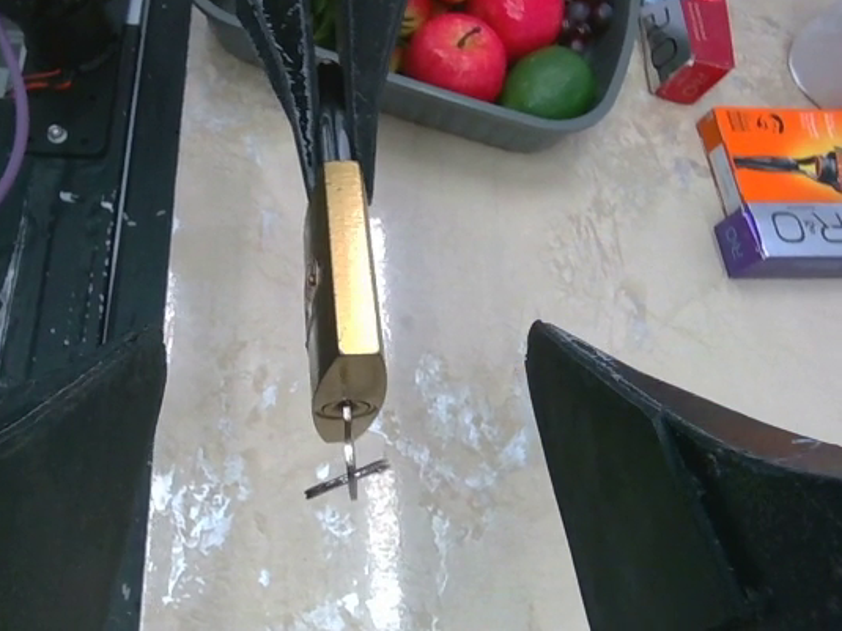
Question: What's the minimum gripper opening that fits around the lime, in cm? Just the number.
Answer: 7.0

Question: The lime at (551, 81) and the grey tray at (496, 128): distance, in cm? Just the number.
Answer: 5.4

